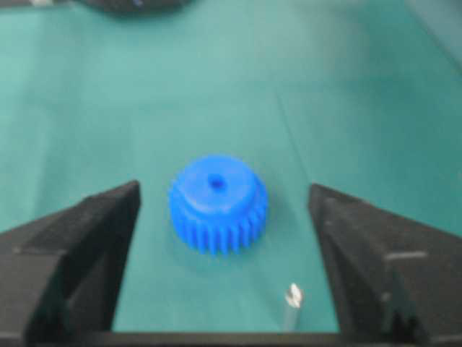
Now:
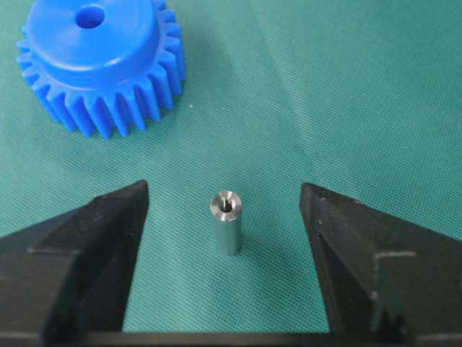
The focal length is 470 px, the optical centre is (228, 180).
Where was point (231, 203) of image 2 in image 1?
[296, 297]
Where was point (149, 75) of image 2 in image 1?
[246, 217]
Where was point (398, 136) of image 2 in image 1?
hidden
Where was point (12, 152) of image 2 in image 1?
[150, 254]
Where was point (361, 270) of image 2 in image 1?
on the gripper
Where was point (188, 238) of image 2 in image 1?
[259, 324]
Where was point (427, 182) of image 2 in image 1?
hidden
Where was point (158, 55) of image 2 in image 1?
[253, 206]
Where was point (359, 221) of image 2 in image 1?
on the gripper
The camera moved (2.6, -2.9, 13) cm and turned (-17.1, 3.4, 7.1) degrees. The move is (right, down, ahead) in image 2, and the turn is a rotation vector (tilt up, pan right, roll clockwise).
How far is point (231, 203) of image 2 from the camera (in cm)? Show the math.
Match in image 1: (296, 297)
Lens distortion: small
Corrected for the turn = (296, 297) rotated by (17.1, -3.4, -7.1) degrees = (271, 147)
Shift in y = 147 − 203 = -56 px
Pixels from centre = 147 − 180 = -33 px
Depth = (focal length × move down − pixels from centre × move ahead) ÷ shift = (470 × (-2.9) − (-33) × 13) ÷ (-56) = (-1363 − (-429)) ÷ (-56) = -934 ÷ (-56) = 16.7 cm
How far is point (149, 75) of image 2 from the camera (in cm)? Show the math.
Match in image 1: (246, 217)
Lens distortion: small
Corrected for the turn = (246, 217) rotated by (17.1, -3.4, -7.1) degrees = (214, 74)
Shift in x = 214 − 149 = 65 px
Pixels from centre = 214 − 228 = -14 px
Depth = (focal length × move right − pixels from centre × move ahead) ÷ shift = (470 × 2.6 − (-14) × 13) ÷ 65 = (1222 − (-182)) ÷ 65 = 1404 ÷ 65 = 21.6 cm
